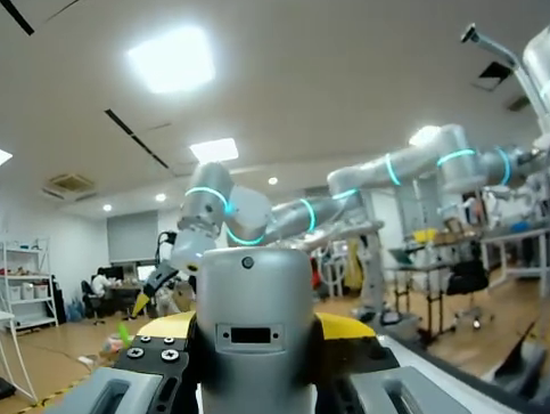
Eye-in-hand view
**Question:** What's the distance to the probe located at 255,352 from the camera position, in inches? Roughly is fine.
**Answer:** Maybe 3 inches.

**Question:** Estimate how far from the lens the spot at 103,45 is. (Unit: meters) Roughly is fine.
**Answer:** About 1.16 meters.

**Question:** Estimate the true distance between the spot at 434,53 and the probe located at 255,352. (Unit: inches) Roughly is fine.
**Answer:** Looks like 111 inches.

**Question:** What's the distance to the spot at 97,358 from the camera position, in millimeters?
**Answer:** Close to 1797 millimeters.

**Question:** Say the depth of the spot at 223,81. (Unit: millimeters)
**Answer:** I'd say 2018 millimeters.

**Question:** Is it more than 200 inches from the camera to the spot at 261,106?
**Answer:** no

